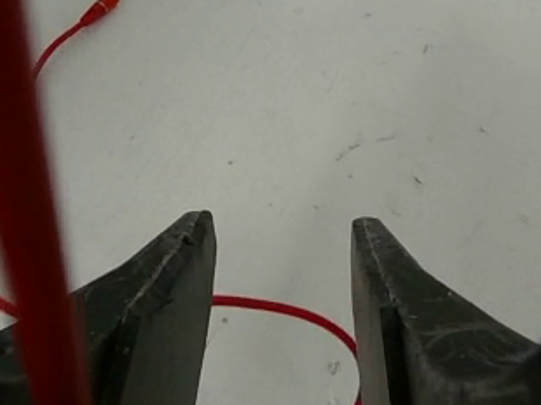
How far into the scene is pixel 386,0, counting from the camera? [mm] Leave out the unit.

377

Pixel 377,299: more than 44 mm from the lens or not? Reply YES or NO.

YES

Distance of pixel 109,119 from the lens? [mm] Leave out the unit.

314

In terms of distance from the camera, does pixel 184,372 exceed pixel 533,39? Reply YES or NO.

NO

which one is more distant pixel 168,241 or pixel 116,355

pixel 168,241

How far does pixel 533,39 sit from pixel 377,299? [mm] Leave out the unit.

338

